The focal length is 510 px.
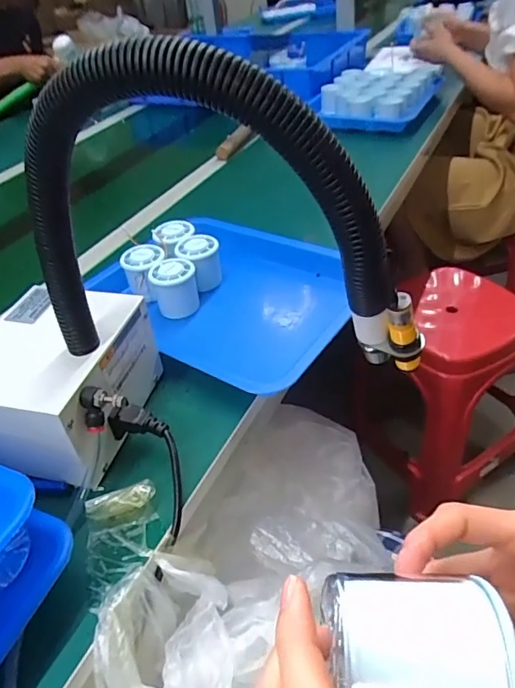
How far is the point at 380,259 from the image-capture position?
0.318m

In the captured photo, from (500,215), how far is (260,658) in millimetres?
1169

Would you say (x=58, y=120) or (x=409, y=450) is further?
(x=409, y=450)

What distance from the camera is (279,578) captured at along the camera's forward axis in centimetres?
52.2

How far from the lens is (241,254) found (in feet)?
2.354

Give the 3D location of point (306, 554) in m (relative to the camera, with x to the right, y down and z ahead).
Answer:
(0.050, 0.215, 0.519)

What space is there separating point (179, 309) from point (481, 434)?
0.956 meters

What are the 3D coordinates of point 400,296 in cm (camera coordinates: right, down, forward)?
(9.5, -3.2, 33.8)

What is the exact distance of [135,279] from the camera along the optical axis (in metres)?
0.639

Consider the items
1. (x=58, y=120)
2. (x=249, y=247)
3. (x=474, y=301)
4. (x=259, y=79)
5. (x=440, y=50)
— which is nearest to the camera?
(x=259, y=79)

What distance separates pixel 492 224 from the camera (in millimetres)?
1238

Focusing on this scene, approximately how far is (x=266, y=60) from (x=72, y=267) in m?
1.273

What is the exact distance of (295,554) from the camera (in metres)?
0.522

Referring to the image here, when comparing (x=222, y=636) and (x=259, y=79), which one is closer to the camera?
(x=259, y=79)

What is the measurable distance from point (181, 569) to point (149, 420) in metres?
0.129

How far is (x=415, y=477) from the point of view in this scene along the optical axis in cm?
112.4

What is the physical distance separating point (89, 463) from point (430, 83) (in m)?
1.158

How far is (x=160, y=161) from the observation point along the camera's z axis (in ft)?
3.707

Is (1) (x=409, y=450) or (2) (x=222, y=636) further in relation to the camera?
(1) (x=409, y=450)

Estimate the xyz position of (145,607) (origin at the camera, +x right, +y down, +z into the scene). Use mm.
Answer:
(-85, 201, 389)

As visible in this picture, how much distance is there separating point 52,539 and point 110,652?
87mm

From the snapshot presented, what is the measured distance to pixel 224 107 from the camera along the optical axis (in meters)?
0.263

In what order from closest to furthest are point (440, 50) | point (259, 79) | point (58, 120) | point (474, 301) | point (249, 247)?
point (259, 79)
point (58, 120)
point (249, 247)
point (474, 301)
point (440, 50)
